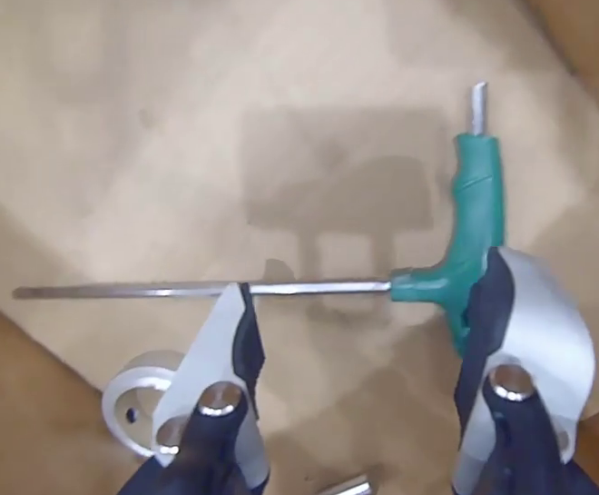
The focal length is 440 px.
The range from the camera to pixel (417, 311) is 6.1 inches.
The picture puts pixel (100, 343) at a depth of 7.3 inches.
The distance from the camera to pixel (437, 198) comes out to 5.5 inches.
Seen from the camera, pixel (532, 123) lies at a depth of 5.0 inches.
